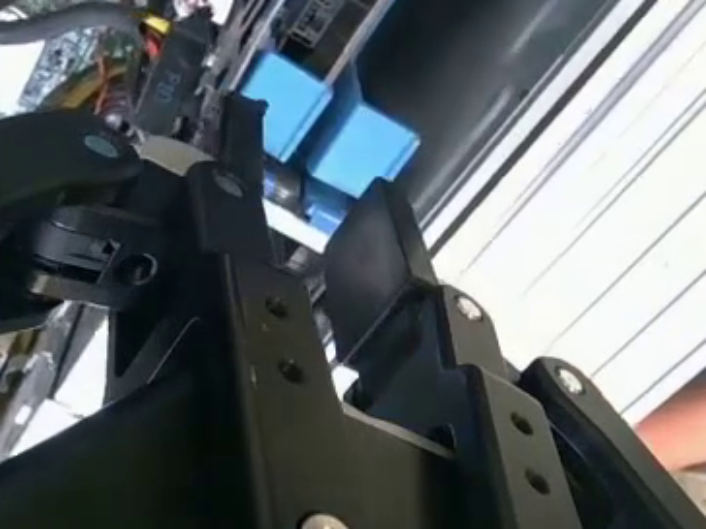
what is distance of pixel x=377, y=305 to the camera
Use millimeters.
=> about 131 mm
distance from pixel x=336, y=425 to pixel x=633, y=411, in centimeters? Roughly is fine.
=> about 48 cm
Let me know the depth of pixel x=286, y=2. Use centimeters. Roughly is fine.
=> about 20 cm
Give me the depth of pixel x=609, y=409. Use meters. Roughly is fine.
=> about 0.12 m
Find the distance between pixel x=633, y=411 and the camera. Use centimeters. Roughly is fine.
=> about 52 cm
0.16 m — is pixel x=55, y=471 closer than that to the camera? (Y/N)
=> Y
